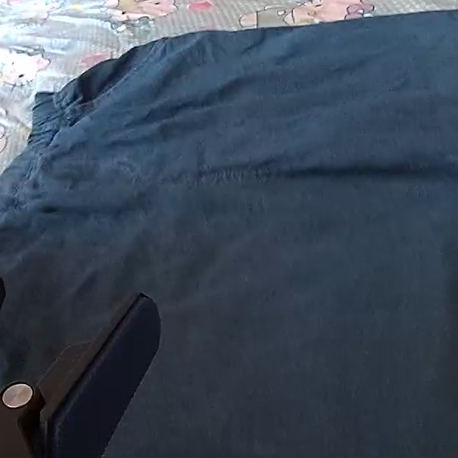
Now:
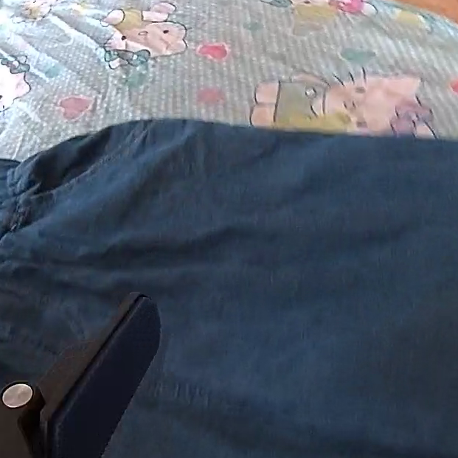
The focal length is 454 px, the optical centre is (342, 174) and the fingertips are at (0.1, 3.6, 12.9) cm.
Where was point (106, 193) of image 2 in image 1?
[141, 83]
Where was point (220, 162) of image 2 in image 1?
[224, 53]
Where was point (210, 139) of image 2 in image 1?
[215, 39]
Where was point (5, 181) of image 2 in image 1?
[52, 101]
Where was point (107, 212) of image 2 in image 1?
[144, 92]
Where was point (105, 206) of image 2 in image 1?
[142, 89]
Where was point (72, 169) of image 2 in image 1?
[108, 83]
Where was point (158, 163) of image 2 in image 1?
[178, 58]
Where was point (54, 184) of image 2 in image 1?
[93, 96]
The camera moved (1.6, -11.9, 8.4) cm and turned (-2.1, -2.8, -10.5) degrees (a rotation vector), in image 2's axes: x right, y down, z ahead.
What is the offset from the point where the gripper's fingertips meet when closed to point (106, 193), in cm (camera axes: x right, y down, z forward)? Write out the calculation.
Match in image 1: (141, 83)
Lens distortion: too large to triangulate
Estimated depth ≈ 24.1 cm
Right of the camera ≈ -13.9 cm
Down from the camera ≈ 1.1 cm
From the fingertips = (right, down, depth) − fingertips = (-13.9, 1.1, 24.1) − (0.1, 3.6, 12.9) = (-14.0, -2.5, 11.2) cm
Between the fingers? no
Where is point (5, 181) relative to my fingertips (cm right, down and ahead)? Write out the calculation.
Match in image 1: (52, 101)
Lens distortion: too large to triangulate
Estimated depth ≈ 24.5 cm
Right of the camera ≈ -22.8 cm
Down from the camera ≈ 0.5 cm
From the fingertips = (right, down, depth) − fingertips = (-22.8, 0.5, 24.5) − (0.1, 3.6, 12.9) = (-22.9, -3.1, 11.6) cm
Between the fingers? no
